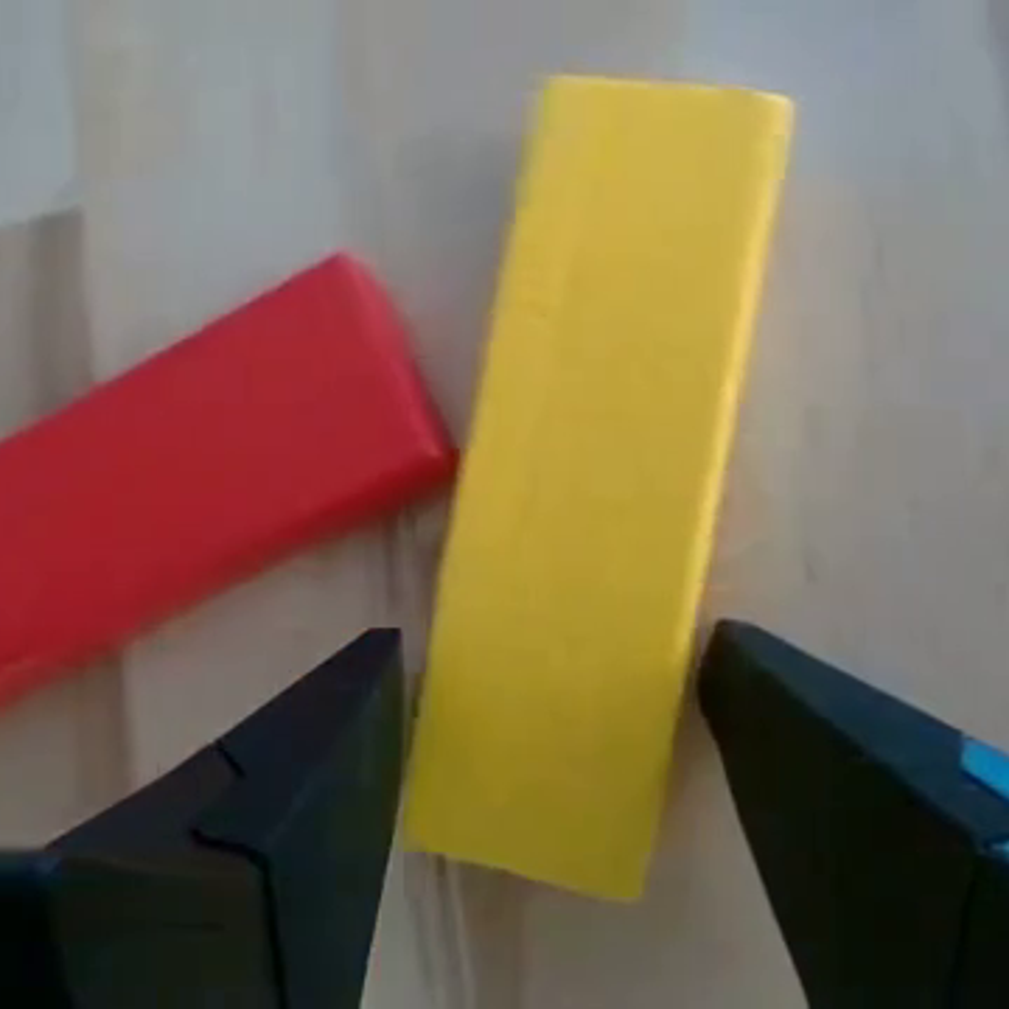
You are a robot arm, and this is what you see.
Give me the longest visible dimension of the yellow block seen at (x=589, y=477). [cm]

9.0

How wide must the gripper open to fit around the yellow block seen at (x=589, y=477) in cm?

2.9

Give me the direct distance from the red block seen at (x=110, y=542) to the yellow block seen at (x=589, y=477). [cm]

6.1

